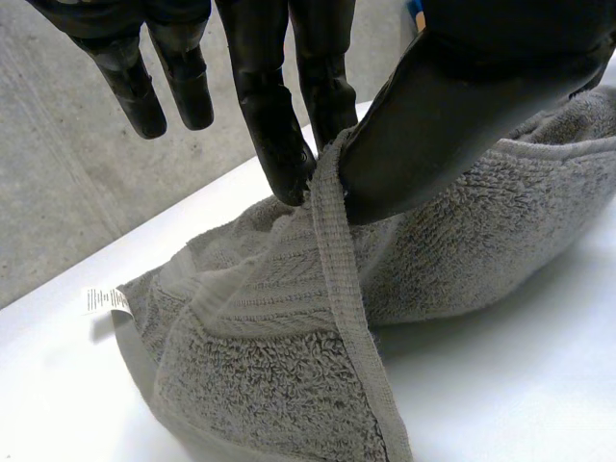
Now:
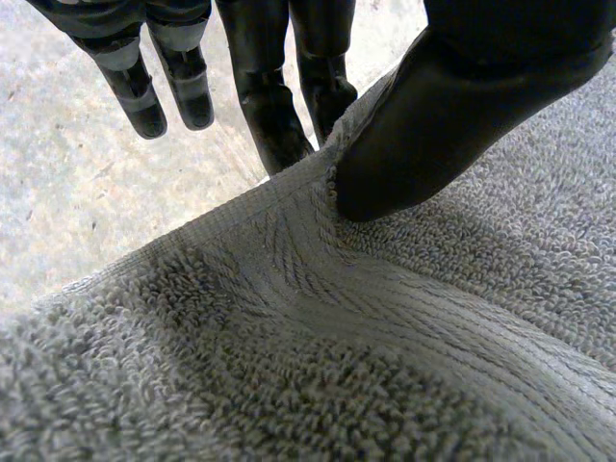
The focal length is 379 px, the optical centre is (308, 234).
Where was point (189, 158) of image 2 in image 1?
[54, 207]
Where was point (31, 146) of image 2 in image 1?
out of view
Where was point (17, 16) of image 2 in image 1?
out of view
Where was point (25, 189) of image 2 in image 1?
out of view
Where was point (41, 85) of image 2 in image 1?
out of view
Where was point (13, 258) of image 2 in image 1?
out of view
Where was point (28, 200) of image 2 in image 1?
out of view
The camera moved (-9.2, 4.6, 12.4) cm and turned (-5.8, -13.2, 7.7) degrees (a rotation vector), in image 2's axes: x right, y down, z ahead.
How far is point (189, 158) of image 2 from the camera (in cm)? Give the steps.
Match in image 1: (54, 207)
Lens distortion: small
Without the rotation = (54, 207) rotated by (5.8, 13.2, -7.7) degrees = (160, 199)
Shift in y = 199 - 158 = 41 px
Pixels from centre = 199 - 234 = -35 px
Depth = (focal length * move down - pixels from centre * move ahead) / shift = (379 * 4.6 - (-35) * 12.4) / 41 = (1743.4 - (-434)) / 41 = 2177.4 / 41 = 53.1 cm
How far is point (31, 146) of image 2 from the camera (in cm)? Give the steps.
Match in image 1: out of view, so can't triangulate
Depth: about 42.9 cm
